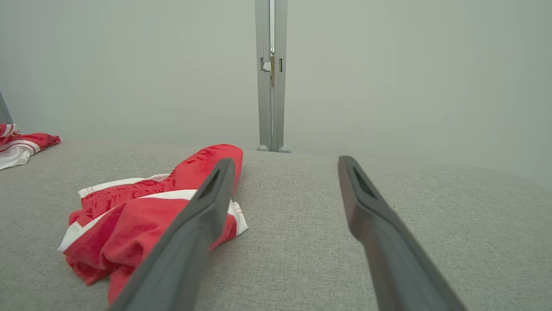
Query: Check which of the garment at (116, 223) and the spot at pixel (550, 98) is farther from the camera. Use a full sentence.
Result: Between the garment at (116, 223) and the spot at pixel (550, 98), the greater distance from the camera belongs to the spot at pixel (550, 98).
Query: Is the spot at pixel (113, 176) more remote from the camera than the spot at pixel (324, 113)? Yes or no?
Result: no
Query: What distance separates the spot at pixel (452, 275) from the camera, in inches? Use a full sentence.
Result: The camera sees the spot at pixel (452, 275) at a depth of 9.7 inches.
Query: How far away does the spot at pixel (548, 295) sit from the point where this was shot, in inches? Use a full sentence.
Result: The range from the camera to the spot at pixel (548, 295) is 9.0 inches.
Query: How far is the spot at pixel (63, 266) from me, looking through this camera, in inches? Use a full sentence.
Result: The scene depth at the spot at pixel (63, 266) is 9.8 inches.
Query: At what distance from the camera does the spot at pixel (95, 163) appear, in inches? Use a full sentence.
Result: The camera is separated from the spot at pixel (95, 163) by 16.9 inches.
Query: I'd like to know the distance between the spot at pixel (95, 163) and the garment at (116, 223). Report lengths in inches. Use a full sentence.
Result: The distance separating the spot at pixel (95, 163) and the garment at (116, 223) is roughly 10.6 inches.
